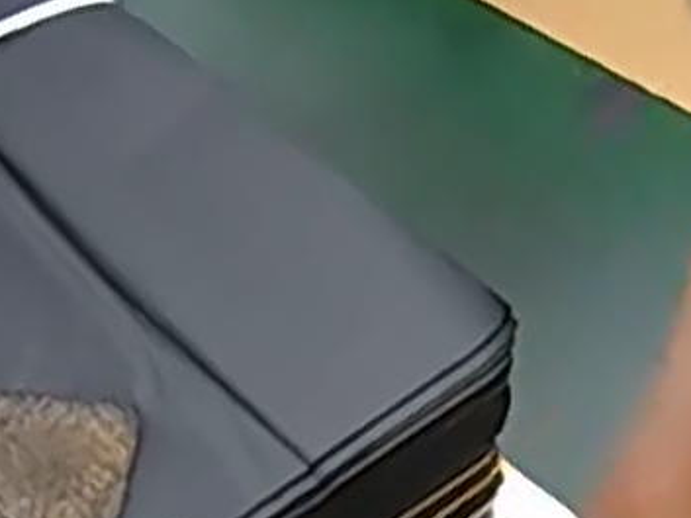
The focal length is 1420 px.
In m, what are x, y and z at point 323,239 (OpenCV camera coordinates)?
(-0.009, -0.008, 0.585)

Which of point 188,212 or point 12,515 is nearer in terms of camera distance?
point 12,515

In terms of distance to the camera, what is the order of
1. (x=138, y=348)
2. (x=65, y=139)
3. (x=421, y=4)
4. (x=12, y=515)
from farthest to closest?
1. (x=421, y=4)
2. (x=65, y=139)
3. (x=138, y=348)
4. (x=12, y=515)

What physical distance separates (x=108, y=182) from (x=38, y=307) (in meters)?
0.102

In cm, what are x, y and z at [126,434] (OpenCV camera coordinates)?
(-6.9, 5.5, 44.4)

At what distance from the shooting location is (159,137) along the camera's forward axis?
57.2 cm

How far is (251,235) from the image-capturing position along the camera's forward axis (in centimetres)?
58.3

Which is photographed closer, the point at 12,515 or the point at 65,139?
the point at 12,515

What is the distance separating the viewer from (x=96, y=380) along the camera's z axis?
1.541ft

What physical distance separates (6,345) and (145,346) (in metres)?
0.047

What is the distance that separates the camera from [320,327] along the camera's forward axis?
0.589 m

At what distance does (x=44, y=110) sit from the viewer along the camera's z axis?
57.4 cm

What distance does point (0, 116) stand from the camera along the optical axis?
1.872 feet

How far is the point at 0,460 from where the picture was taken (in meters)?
0.438

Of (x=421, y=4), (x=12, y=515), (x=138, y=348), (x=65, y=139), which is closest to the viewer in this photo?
(x=12, y=515)

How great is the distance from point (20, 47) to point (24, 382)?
0.549 feet

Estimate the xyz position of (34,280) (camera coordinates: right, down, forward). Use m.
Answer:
(-0.109, 0.008, 0.493)

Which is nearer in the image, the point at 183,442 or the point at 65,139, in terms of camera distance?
the point at 183,442

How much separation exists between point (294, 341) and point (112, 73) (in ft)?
0.442

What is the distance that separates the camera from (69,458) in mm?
438

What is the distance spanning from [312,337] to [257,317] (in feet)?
0.080

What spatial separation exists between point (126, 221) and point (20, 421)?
5.77 inches

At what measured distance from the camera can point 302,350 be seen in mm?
592
